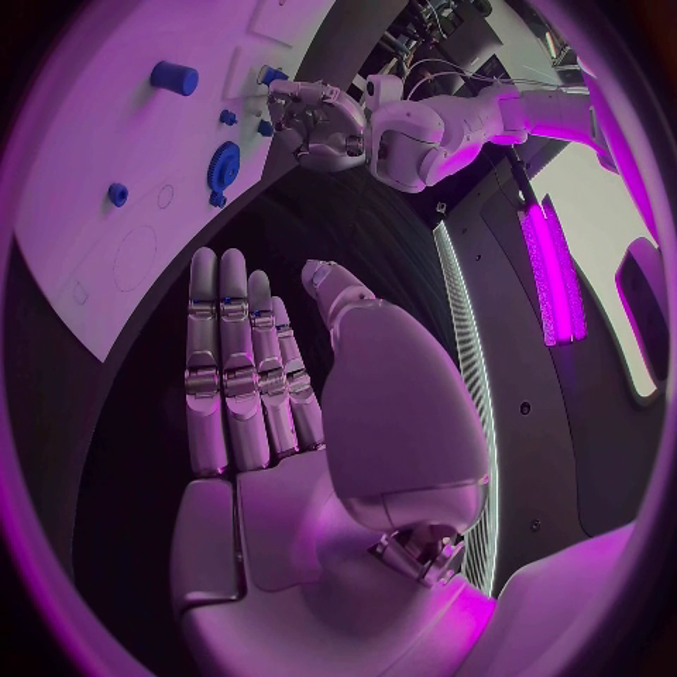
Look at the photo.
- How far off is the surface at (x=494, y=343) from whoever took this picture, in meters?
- 1.271 meters.
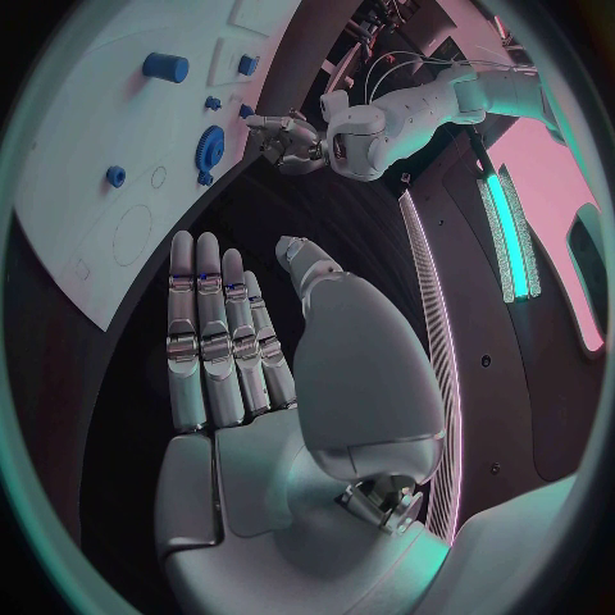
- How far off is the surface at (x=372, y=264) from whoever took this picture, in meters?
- 1.211 meters.
